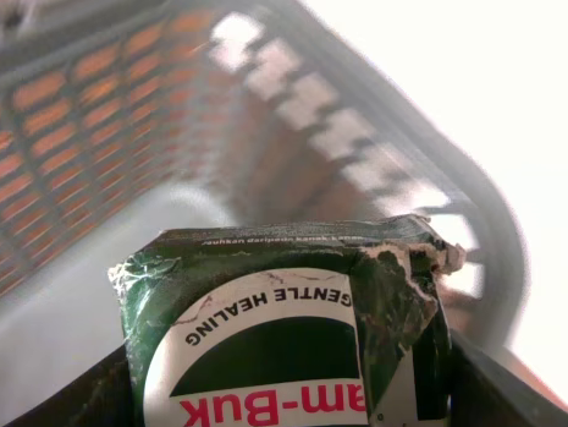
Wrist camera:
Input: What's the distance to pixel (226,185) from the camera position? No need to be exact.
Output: 16 inches
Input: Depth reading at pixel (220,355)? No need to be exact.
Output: 3 inches
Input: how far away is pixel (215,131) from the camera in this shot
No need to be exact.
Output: 14 inches
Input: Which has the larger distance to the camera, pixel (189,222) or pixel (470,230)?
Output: Pixel (189,222)
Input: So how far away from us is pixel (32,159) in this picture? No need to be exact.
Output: 10 inches
